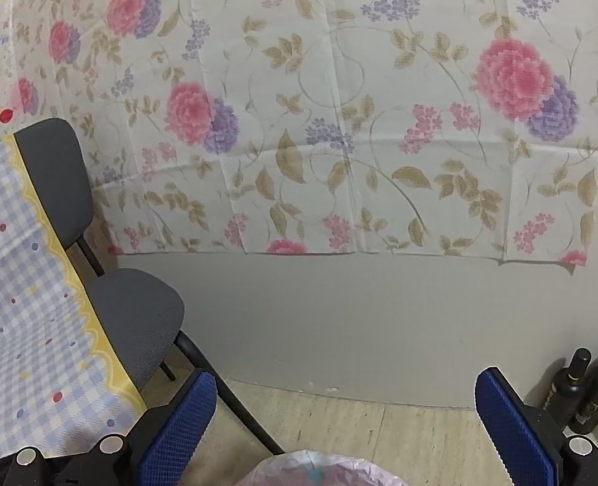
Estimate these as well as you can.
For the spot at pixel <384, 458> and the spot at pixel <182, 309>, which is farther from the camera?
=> Farther: the spot at pixel <384, 458>
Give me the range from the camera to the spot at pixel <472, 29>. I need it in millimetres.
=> 335 millimeters from the camera.
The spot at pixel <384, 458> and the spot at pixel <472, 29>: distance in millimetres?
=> Around 777 millimeters, point to point.
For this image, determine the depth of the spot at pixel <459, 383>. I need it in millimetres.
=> The depth is 617 millimeters.
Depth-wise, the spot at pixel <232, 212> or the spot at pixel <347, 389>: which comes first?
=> The spot at pixel <232, 212>, it seems.
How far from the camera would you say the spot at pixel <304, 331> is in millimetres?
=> The spot at pixel <304, 331> sits about 691 millimeters away.
